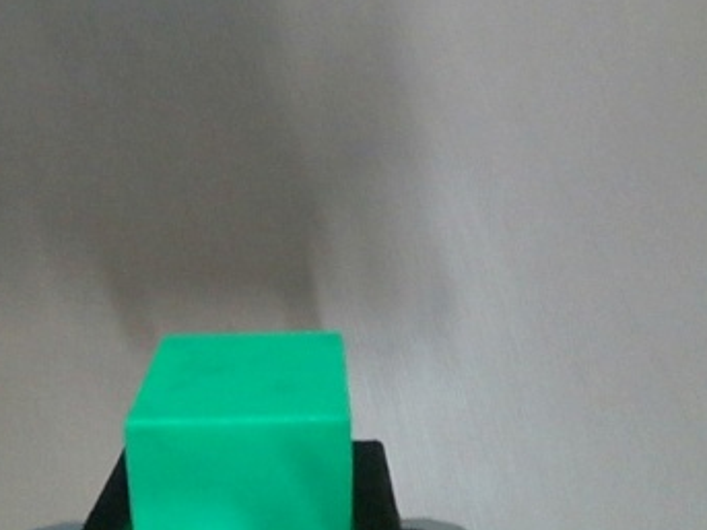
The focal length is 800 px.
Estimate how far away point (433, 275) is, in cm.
20.3
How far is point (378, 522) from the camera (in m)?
0.126
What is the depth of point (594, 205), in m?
0.202
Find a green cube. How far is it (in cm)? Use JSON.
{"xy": [240, 421], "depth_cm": 12.3}
